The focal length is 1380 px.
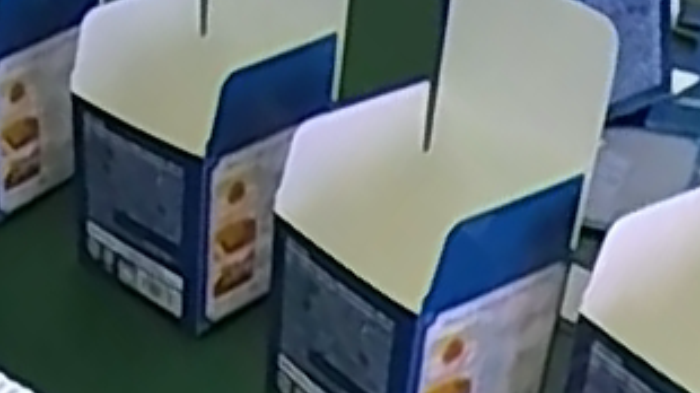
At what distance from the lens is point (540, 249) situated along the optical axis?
519 millimetres

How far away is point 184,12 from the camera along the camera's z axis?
0.628 meters

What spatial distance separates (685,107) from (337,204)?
31.1cm

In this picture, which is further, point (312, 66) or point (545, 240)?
point (312, 66)

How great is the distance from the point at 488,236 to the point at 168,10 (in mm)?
203

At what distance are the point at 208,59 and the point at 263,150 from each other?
8.9 centimetres

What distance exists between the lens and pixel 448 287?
496 millimetres

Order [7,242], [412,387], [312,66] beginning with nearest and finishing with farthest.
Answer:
1. [412,387]
2. [312,66]
3. [7,242]

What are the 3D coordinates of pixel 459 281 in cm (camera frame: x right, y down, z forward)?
(3.9, 3.0, 49.9)

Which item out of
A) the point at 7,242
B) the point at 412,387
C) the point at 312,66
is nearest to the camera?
the point at 412,387

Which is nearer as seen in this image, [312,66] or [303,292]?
[303,292]

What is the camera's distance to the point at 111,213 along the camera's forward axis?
607mm

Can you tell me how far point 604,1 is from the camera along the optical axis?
72.0 cm

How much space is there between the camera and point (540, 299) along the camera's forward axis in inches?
21.07

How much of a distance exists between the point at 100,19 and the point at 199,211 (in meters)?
0.097

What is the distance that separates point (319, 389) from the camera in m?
0.553

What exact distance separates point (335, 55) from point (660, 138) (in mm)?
219

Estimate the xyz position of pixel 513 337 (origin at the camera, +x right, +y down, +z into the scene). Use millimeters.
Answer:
(62, 54, 538)

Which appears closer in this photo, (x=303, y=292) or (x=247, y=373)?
(x=303, y=292)

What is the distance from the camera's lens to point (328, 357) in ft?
1.742

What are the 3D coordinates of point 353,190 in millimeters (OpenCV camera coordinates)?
(1, -2, 561)

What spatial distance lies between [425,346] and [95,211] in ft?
0.613

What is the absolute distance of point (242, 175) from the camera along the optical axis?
1.924ft
